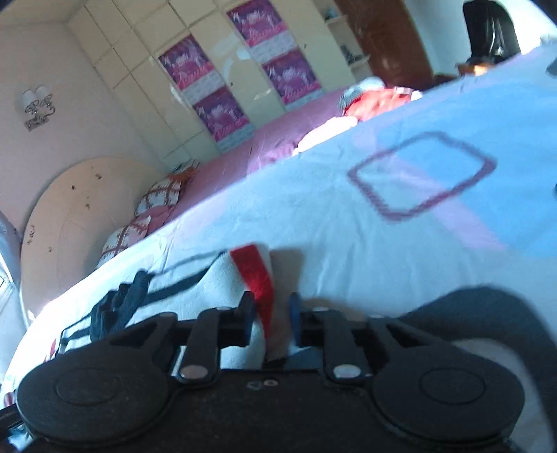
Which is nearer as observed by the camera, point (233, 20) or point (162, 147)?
point (233, 20)

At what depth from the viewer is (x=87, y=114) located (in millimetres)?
1583

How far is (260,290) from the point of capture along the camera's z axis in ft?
0.495

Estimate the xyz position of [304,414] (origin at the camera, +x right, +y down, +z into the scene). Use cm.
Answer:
(0.7, 3.8, 4.7)

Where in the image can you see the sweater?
(216, 289)

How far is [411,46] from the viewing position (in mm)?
2136

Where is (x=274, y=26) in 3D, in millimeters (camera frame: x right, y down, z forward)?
(1, -1903, 1749)

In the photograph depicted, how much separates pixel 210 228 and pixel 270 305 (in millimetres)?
183

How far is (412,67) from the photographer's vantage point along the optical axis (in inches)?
90.50

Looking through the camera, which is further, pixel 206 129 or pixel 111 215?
pixel 206 129

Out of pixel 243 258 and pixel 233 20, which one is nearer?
pixel 243 258

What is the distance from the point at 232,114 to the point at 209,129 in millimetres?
267

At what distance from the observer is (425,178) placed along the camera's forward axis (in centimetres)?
17.5

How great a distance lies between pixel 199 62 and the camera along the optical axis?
1900 mm

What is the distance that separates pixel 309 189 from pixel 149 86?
253.0 cm

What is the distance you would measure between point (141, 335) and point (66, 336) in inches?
16.39

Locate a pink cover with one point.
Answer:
[244,160]

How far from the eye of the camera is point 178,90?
2.032 metres

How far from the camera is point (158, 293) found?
0.261 meters

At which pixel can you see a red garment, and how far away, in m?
(376, 99), 1.011 m
